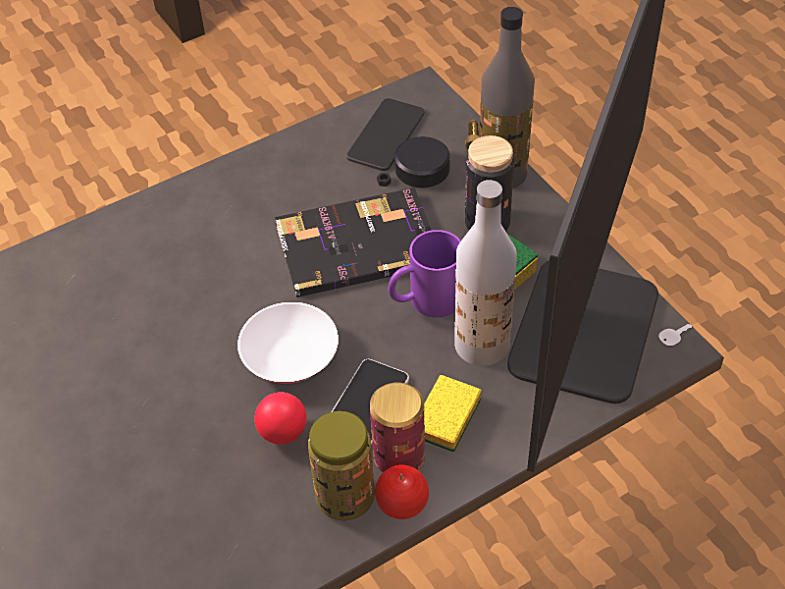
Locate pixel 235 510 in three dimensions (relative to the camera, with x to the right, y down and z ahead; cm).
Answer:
(-19.6, 27.0, 151.7)

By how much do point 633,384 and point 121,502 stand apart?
68.0cm

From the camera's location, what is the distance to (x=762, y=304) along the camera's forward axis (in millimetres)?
2763

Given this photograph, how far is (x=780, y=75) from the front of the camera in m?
3.263

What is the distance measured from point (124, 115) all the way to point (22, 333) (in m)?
1.628

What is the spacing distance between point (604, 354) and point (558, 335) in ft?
1.164

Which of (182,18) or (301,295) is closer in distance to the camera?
(301,295)

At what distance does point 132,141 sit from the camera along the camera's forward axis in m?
3.168

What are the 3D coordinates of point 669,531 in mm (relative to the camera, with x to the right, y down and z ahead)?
(547, 468, 2404)

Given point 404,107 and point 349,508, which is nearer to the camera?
point 349,508

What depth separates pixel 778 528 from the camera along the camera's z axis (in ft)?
7.878

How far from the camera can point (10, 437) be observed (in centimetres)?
159.7

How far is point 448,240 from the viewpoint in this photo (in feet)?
5.511

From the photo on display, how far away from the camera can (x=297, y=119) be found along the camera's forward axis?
10.517 feet

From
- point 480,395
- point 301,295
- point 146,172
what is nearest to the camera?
point 480,395

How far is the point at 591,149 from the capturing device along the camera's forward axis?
4.001 ft

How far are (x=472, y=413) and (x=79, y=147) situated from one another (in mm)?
1892

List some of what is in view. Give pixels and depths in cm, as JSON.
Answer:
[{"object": "jar", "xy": [492, 166], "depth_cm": 168.2}, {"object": "bottle", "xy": [485, 283], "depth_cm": 151.6}]
